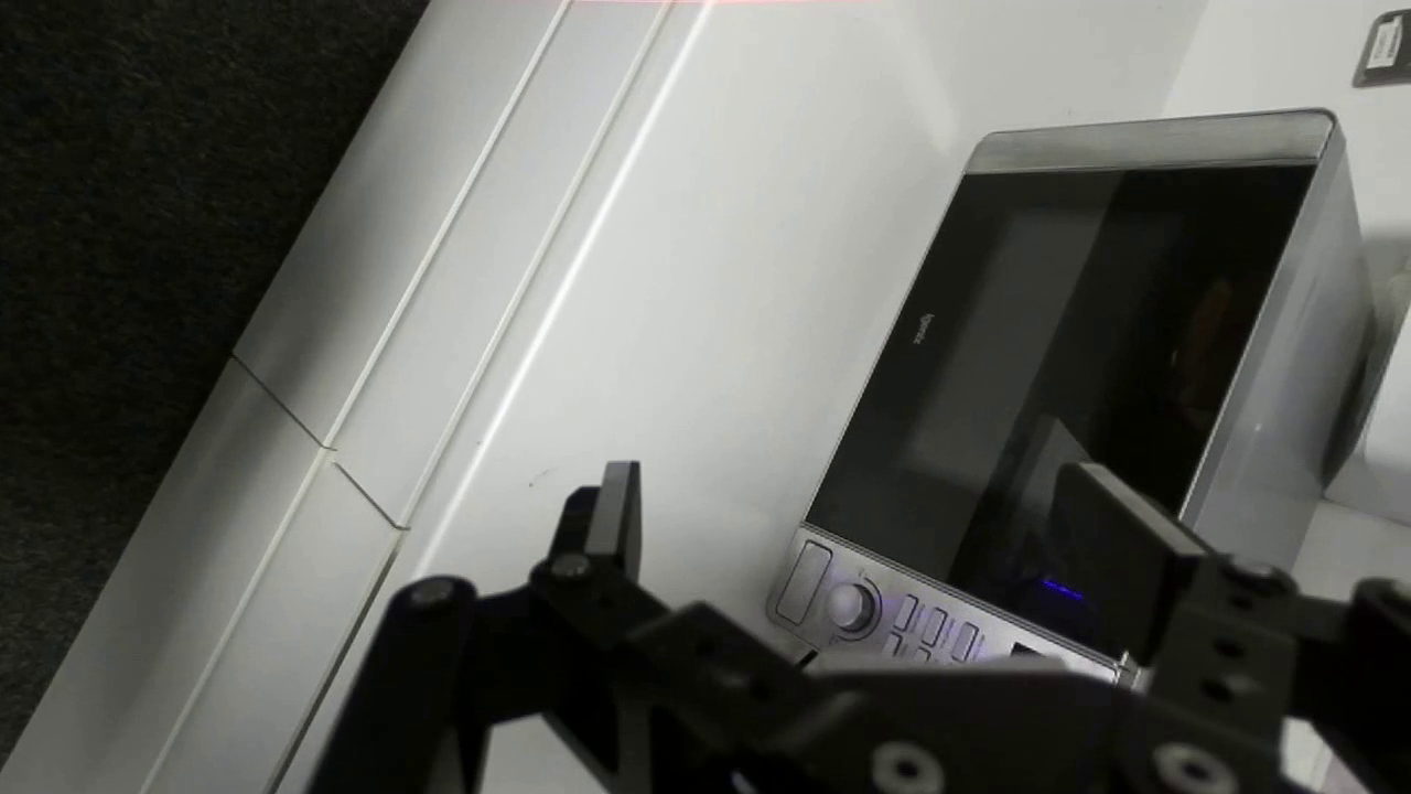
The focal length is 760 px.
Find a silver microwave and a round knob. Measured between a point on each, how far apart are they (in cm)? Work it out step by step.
Silver microwave: at (1129, 326), depth ≈ 48.4 cm
Round knob: at (850, 599), depth ≈ 52.3 cm
Gap across the image ≈ 25.2 cm
Depth gap = 52.3 − 48.4 = 3.9 cm
Straight-line distance = √(gap across the image² + depth gap²) = √(25.2² + 3.9²) = 25.5 cm
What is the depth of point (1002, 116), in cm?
67.3
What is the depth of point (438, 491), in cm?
44.2
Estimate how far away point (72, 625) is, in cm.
108.5
